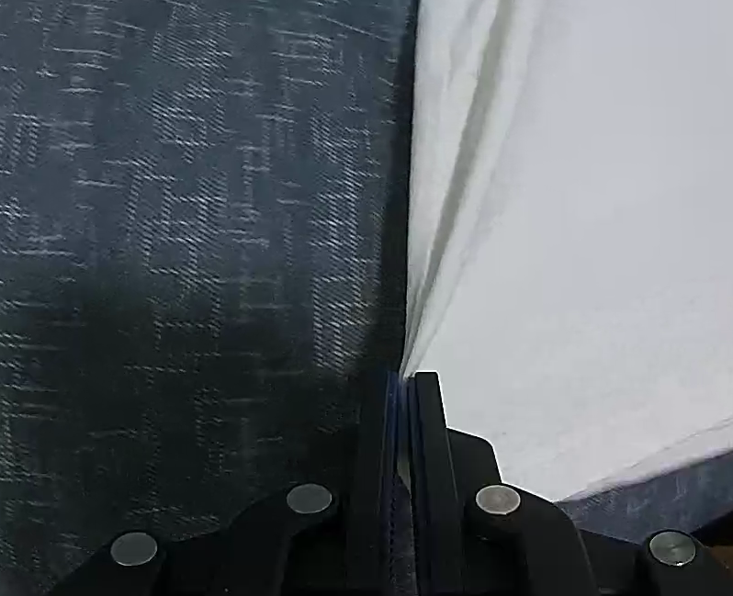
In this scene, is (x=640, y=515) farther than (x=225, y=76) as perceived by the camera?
Yes

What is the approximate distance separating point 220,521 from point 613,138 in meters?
0.192

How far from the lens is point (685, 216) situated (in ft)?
0.700

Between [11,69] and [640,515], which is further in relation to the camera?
[640,515]

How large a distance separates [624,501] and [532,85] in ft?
0.536

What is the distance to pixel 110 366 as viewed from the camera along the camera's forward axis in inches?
4.93

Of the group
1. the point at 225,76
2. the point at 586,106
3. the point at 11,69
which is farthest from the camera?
the point at 586,106

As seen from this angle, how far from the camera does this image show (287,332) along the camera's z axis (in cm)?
14.8

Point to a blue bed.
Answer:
[28,24]

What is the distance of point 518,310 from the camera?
0.169 meters

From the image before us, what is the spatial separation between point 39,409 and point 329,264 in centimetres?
8.7

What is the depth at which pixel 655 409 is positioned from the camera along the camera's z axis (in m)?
0.192

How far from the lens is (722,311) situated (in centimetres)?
21.6

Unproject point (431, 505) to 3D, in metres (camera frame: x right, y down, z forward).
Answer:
(0.010, 0.033, 0.084)

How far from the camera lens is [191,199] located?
0.140 metres

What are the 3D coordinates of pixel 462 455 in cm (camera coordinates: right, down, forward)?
(1.7, 2.9, 9.9)

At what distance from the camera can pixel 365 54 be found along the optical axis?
169 millimetres
